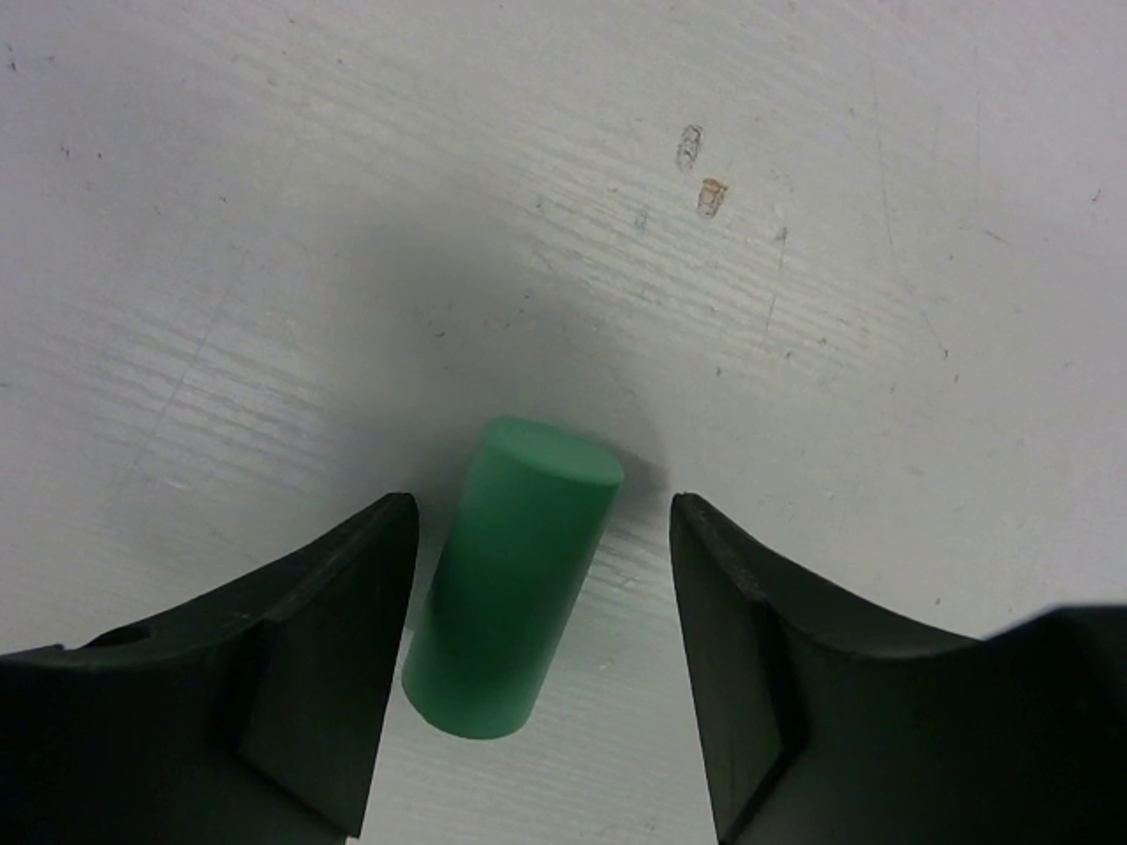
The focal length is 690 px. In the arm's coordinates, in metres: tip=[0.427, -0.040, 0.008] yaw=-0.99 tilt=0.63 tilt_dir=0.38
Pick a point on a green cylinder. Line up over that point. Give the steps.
Green cylinder: pixel (513, 583)
Going straight down, the gripper lands at: (537, 541)
Error right in the picture: about -0.006 m
Error up in the picture: about -0.001 m
Picture right, in the arm's axes = (cos(yaw), sin(yaw)) = (cos(-0.99), sin(-0.99)) = (0.549, -0.836)
Picture up, in the arm's axes = (-sin(yaw), cos(yaw)) = (0.836, 0.549)
Move = error right * picture right + error up * picture up = -0.006 * (0.549, -0.836) + (-0.001) * (0.836, 0.549) = (-0.004, 0.004) m
Goal = tip + move = (0.427, -0.040) + (-0.004, 0.004) = (0.423, -0.036) m
Distance to move = sqrt((-0.004)^2 + 0.004^2) = 0.006 m
Lined up before moving (within 0.02 m)? 0.006 < 0.02, so yes
